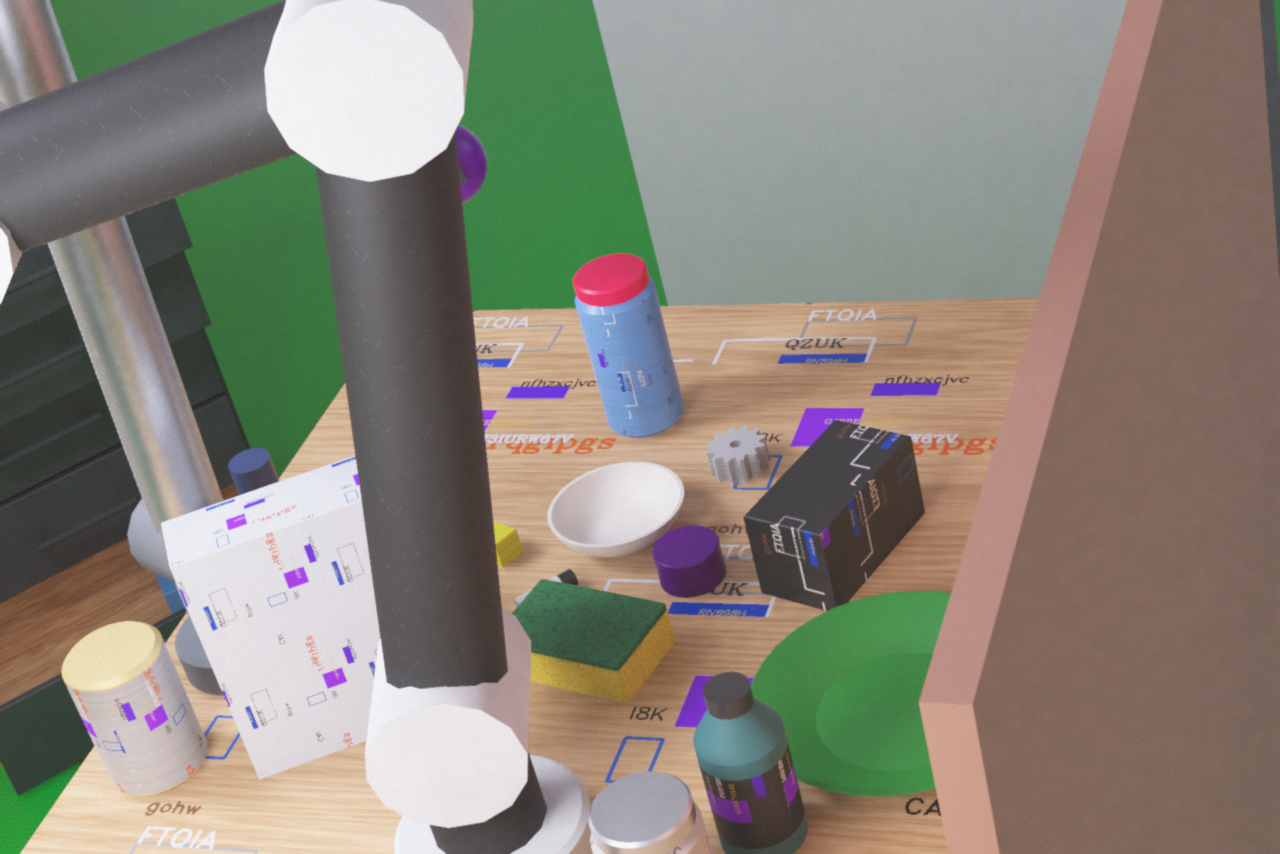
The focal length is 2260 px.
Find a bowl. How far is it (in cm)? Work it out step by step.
Pixel: (616, 508)
Edge pixels: (553, 531), (683, 488)
Size in pixels = sqrt((683 - 553)**2 + (531 - 488)**2) = 137 px
Actual size ~ 10.7 cm
Depth = focal length * actual size / size in pixels = 2260 * 10.7 / 137 = 176.5 cm
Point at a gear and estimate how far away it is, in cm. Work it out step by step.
Pixel: (738, 455)
Edge pixels: (709, 462), (767, 449)
Size in pixels = sqrt((767 - 709)**2 + (462 - 449)**2) = 59 px
Actual size ~ 4.7 cm
Depth = focal length * actual size / size in pixels = 2260 * 4.7 / 59 = 180.0 cm
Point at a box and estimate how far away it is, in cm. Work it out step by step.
Pixel: (835, 515)
Edge pixels: (763, 593), (910, 436)
Size in pixels = sqrt((910 - 763)**2 + (593 - 436)**2) = 215 px
Actual size ~ 15.9 cm
Depth = focal length * actual size / size in pixels = 2260 * 15.9 / 215 = 167.1 cm
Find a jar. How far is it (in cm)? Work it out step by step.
Pixel: (628, 345)
Edge pixels: (605, 256), (650, 435)
Size in pixels = sqrt((650 - 605)**2 + (435 - 256)**2) = 185 px
Actual size ~ 15.4 cm
Depth = focal length * actual size / size in pixels = 2260 * 15.4 / 185 = 188.1 cm
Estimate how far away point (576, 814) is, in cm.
147.1
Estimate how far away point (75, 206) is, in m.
1.232
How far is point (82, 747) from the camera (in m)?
3.084
